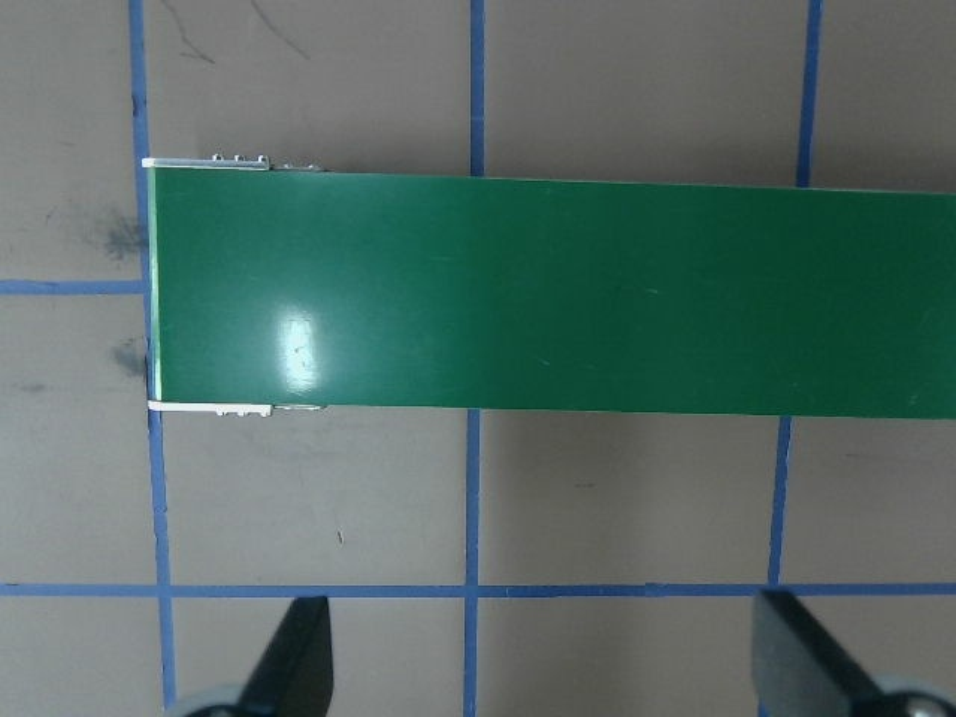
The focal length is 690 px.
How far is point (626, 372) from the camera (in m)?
0.456
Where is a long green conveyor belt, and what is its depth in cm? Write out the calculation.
Position in the image: (309, 287)
Edges: (551, 407), (554, 180)
Span in the image = sqrt((554 - 551)^2 + (407 - 180)^2) = 227 px
Physical span: about 14.7 cm
Distance = focal length * physical span / span in the image = 690 * 14.7 / 227 = 44.7 cm
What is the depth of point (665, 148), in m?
0.506
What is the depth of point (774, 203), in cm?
44.5
